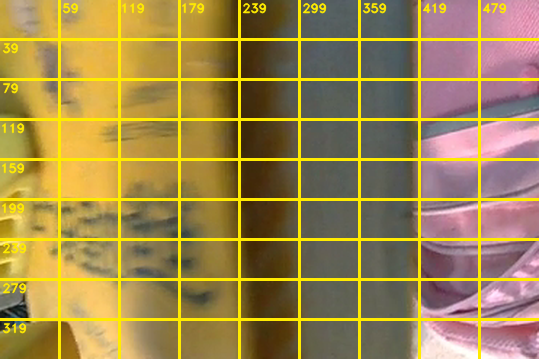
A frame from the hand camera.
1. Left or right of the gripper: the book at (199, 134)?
For alignment with the book at (199, 134), the direction of travel is left.
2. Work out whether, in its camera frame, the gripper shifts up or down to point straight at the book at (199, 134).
To aim directly at the book at (199, 134), the end effector must shift, in its own camera frame, up.
